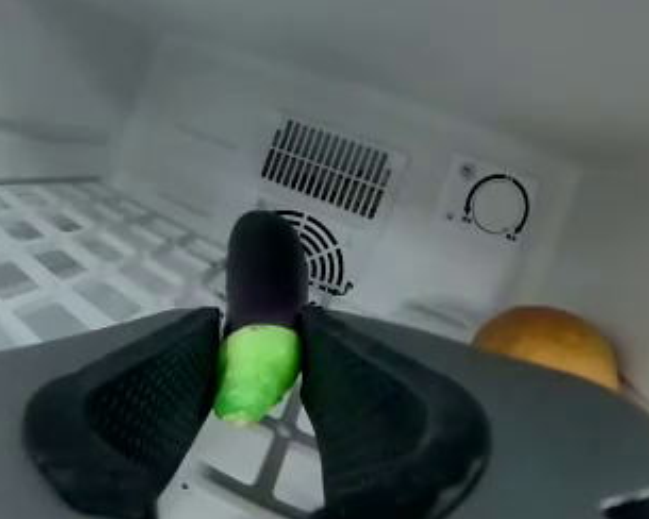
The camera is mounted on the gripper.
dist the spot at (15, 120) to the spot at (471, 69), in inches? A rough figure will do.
around 10 inches
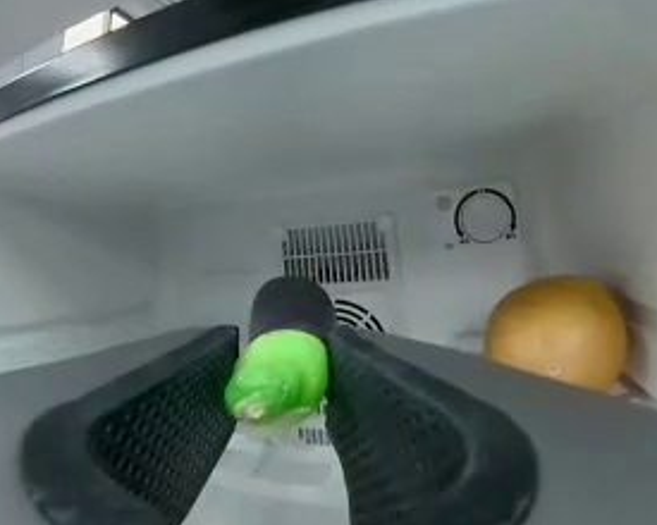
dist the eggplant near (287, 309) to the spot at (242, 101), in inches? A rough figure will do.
around 3 inches
